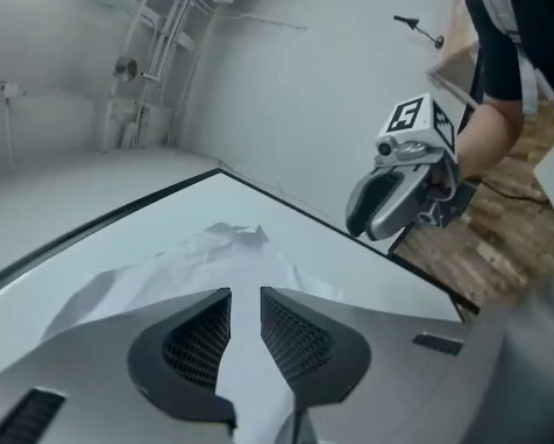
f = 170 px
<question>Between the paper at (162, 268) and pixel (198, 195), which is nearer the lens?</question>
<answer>paper at (162, 268)</answer>
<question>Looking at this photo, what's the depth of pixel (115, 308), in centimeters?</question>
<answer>11.4</answer>
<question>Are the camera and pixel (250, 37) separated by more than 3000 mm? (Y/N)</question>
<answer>N</answer>
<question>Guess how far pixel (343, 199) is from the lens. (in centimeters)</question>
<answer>188.8</answer>
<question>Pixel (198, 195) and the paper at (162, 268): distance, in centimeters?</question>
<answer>18.8</answer>
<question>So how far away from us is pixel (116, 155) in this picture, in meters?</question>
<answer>1.040</answer>
